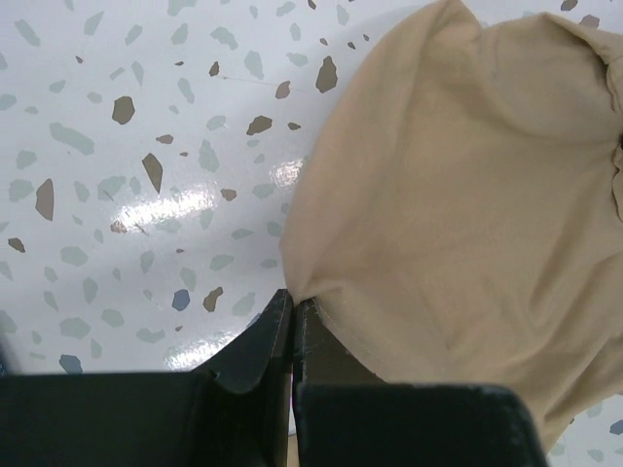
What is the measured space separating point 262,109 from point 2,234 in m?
0.194

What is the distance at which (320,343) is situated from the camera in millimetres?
91

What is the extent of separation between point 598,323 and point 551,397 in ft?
0.218

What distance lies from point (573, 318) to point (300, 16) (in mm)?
298

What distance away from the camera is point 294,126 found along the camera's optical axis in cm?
26.4

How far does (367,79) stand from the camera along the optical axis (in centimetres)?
23.5

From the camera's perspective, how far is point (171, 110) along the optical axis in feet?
0.840

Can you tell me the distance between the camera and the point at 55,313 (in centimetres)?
25.9

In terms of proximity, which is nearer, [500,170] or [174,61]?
[174,61]

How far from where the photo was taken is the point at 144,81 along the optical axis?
0.253m

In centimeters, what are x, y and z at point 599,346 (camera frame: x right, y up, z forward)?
(21.1, -8.3, 28.1)

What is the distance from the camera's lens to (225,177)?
26.3 centimetres

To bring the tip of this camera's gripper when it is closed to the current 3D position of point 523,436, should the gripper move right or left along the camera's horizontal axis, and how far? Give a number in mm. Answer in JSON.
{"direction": "right", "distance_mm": 25}

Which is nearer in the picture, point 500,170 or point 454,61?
point 454,61

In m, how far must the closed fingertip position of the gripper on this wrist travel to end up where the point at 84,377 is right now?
0.116

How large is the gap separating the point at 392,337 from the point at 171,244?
0.165m

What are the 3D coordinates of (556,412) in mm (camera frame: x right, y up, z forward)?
(179, -132, 282)

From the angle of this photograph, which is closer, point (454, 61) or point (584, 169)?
point (454, 61)

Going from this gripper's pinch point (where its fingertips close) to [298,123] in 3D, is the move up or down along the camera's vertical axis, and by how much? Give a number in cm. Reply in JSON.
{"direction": "up", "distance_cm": 10.4}

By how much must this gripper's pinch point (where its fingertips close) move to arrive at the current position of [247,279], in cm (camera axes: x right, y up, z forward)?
(-4.1, -0.6, 12.1)

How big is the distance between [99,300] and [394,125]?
235mm

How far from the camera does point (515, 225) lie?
279 mm

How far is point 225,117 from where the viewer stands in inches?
10.22

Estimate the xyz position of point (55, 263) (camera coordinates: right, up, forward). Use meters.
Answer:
(-0.179, -0.018, 0.256)

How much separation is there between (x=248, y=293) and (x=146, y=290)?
0.071 metres
